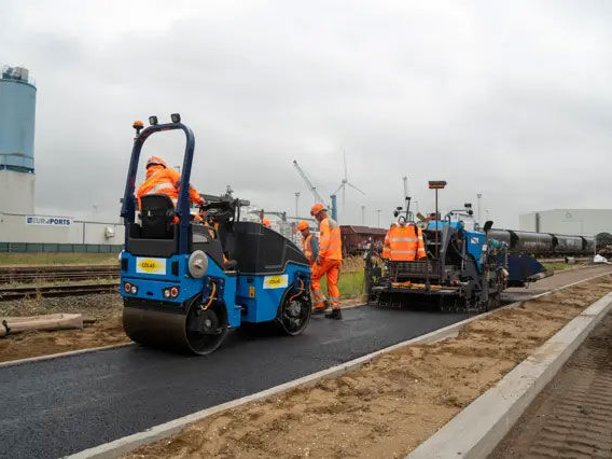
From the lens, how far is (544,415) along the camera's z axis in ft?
13.3

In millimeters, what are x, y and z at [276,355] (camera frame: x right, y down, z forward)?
(-327, 1384, 5736)

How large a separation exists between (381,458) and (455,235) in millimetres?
7885

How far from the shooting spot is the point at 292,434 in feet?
10.8

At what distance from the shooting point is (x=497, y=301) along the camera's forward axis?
11.2m

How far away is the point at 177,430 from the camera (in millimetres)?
3296

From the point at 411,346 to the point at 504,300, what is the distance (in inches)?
281

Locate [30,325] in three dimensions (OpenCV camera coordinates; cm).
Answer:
(-340, 119, 640)

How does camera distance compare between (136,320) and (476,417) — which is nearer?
(476,417)

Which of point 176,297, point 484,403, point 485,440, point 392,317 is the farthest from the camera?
point 392,317

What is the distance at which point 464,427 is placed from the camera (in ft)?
11.0

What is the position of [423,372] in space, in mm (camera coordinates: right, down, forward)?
(1121, 1357, 4952)

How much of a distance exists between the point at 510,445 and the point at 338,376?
1662 mm

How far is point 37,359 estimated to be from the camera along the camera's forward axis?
5.06m

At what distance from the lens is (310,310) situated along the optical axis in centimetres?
723

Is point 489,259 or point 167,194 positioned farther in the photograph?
point 489,259

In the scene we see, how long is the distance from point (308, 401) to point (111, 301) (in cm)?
869

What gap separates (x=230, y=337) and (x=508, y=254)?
7680mm

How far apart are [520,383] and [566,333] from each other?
2.86 metres

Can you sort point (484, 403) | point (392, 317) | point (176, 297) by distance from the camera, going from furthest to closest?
point (392, 317) → point (176, 297) → point (484, 403)

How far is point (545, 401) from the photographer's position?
4.42 m

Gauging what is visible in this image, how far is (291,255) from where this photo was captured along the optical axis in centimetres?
684

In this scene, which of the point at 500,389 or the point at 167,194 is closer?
the point at 500,389
